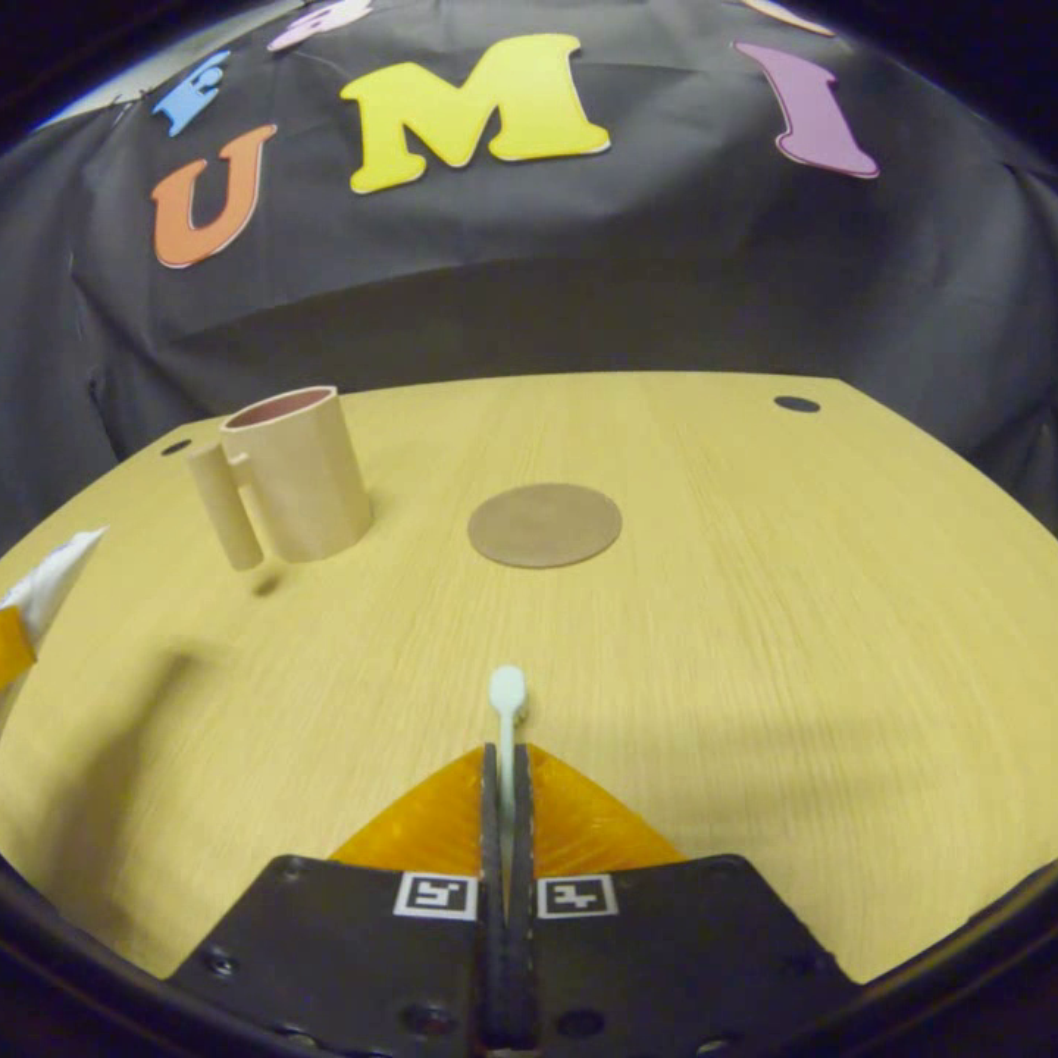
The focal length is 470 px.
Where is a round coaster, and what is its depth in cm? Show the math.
Location: (545, 523)
Edges: (469, 526), (620, 526)
Size in the image = 620 − 469 = 151 px
Physical size ≈ 8.7 cm
Distance from the camera = focal length × physical size ÷ size in the image = 470 × 8.7 ÷ 151 = 27.1 cm
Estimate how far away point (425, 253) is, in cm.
48.1
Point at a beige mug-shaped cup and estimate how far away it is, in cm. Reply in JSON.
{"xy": [278, 453], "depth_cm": 21.5}
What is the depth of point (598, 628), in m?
0.20
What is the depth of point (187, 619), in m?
0.22
